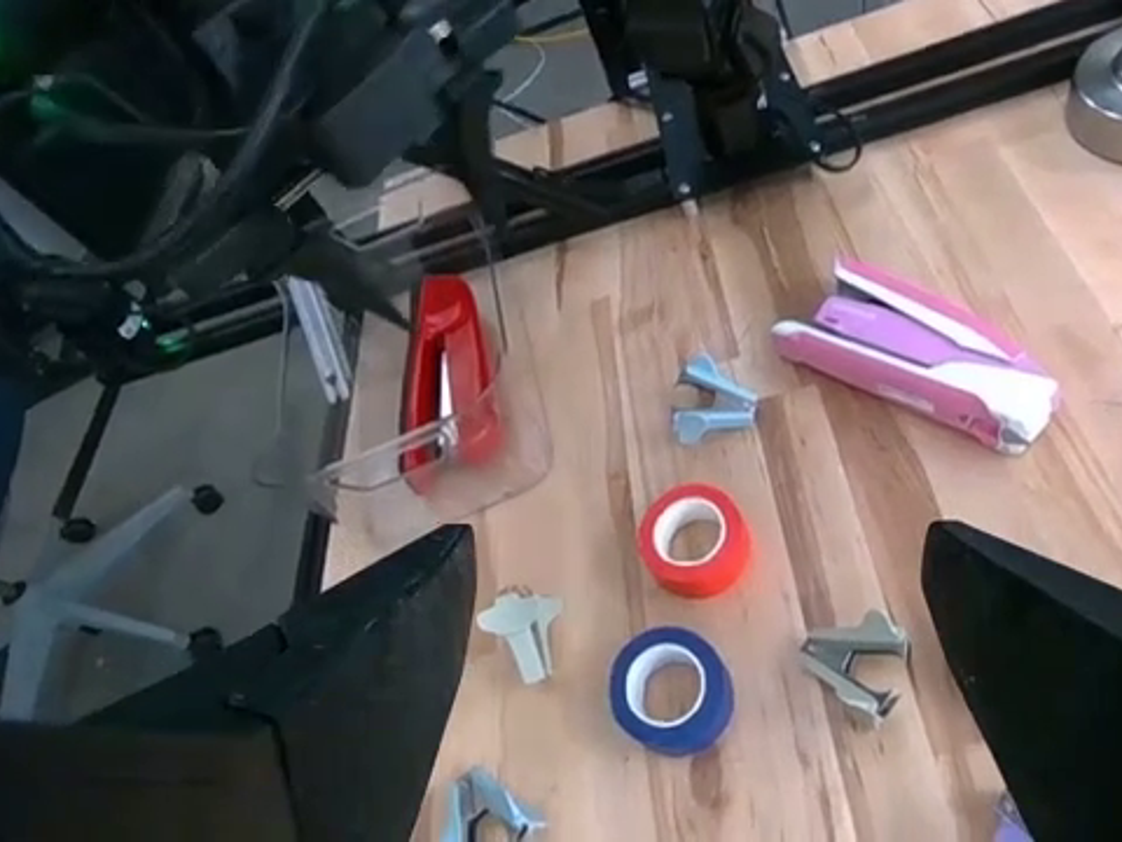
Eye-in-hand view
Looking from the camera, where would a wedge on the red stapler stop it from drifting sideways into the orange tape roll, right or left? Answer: Right.
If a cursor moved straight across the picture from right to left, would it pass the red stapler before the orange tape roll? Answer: No.
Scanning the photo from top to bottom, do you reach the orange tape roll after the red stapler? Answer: Yes.
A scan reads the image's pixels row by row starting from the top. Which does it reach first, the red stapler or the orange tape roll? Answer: The red stapler.
